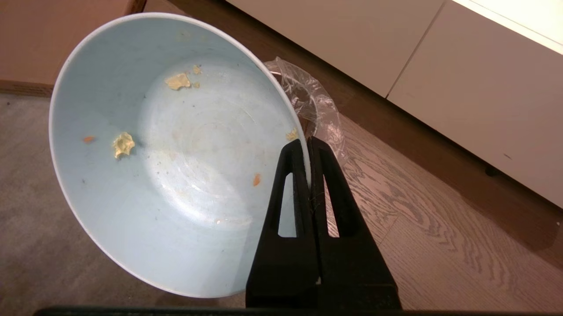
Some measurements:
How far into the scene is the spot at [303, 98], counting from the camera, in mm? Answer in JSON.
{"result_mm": 515}
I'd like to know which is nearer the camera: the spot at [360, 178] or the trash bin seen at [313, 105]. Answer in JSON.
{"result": "trash bin seen at [313, 105]"}
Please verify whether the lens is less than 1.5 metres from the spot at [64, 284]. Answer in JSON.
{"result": true}
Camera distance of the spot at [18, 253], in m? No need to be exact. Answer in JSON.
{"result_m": 0.68}
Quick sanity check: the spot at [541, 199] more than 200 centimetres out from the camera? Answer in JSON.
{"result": false}
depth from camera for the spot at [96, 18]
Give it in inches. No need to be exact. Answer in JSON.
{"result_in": 36}
